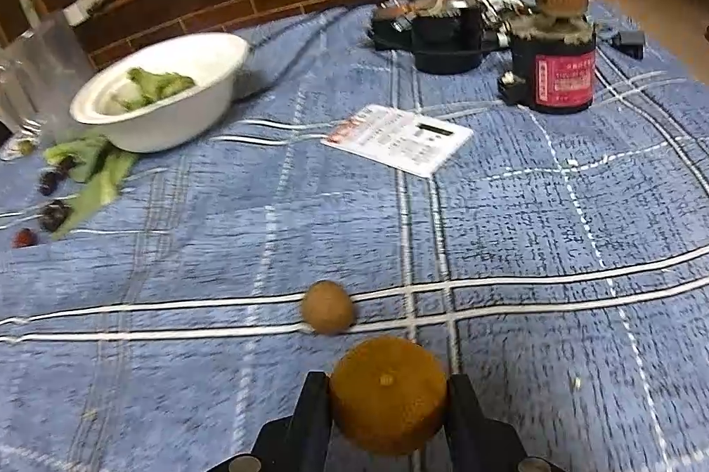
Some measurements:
### Moving the red-labelled jar toward the smaller brown fruit located at (329,307): is that a move to the left or to the right in this view?
left

### To reach the booklet, which is stationary, would the smaller brown fruit located at (329,307) move closer to the camera or farther from the camera?
farther

### To get to the booklet in this view, which way must the red-labelled jar slide, left or right?
left

### With the brown round fruit located at (388,395) as reference, answer right or left: where is the red-labelled jar in the image?
right

### From what you can see, is the smaller brown fruit located at (329,307) narrow enough to fit between fingers opened to 4cm? Return a boolean.
True

### Benchmarked against the booklet, is the brown round fruit located at (388,395) farther or closer from the viewer's standpoint?
closer

### In camera depth, does carrying the red-labelled jar to the brown round fruit located at (388,395) take it farther from the lens or closer to the lens?
closer

### Is the booklet down or up from the brown round fruit located at (388,395), going by the image?
up

